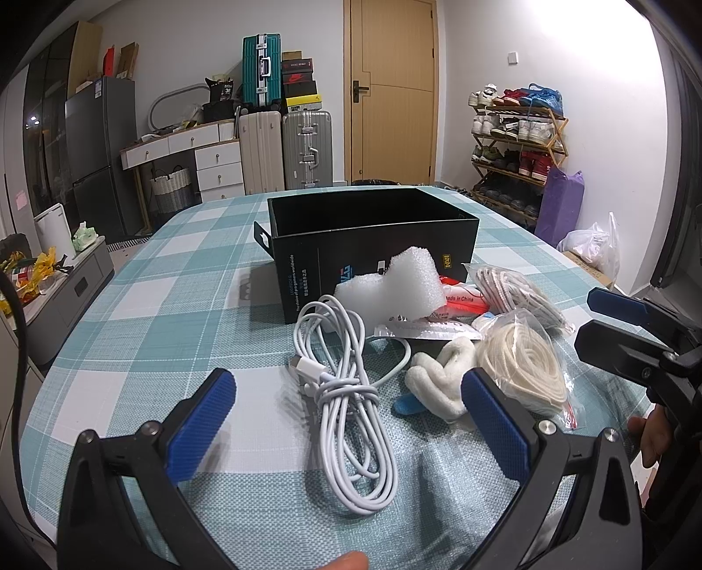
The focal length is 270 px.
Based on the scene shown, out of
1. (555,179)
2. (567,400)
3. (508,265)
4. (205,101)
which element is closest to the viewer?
(567,400)

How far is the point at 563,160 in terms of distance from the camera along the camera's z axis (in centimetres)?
103.9

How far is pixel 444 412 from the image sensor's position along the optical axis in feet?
0.40

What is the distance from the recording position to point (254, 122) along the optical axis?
4.917 ft

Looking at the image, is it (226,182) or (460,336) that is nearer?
(460,336)

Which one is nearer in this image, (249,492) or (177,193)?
(249,492)

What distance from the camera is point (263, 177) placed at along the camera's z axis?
1746 millimetres

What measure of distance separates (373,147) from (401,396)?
2.52 meters

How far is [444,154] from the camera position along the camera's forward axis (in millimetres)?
2346

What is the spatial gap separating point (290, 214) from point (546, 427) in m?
0.28

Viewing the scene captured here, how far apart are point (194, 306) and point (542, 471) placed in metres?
0.27

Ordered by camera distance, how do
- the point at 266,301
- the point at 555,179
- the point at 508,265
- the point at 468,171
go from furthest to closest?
the point at 468,171
the point at 555,179
the point at 508,265
the point at 266,301

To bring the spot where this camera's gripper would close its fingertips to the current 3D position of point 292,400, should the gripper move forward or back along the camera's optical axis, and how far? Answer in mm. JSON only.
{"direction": "forward", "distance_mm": 22}

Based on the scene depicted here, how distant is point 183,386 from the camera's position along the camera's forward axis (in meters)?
0.15

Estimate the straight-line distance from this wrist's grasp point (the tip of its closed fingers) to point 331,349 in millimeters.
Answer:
60

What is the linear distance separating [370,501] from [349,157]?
8.330 ft

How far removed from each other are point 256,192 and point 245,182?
0.12 m

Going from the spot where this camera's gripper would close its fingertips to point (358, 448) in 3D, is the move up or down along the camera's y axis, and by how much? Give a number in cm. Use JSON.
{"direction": "down", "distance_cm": 4.9}

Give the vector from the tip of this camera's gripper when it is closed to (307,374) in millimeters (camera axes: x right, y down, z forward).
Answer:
(-22, 8, 5)

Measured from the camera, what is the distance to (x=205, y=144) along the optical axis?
4.902 ft

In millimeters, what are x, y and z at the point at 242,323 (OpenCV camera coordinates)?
(-89, 26, 211)

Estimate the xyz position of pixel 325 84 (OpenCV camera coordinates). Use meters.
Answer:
(-0.205, -1.779, 1.805)

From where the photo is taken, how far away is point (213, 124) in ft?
4.71

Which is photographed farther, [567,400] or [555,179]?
[555,179]

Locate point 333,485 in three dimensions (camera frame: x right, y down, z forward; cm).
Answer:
(-0.7, 7.7, 8.7)

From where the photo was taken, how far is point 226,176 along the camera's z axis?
167.1 centimetres

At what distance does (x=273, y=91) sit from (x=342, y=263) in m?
1.94
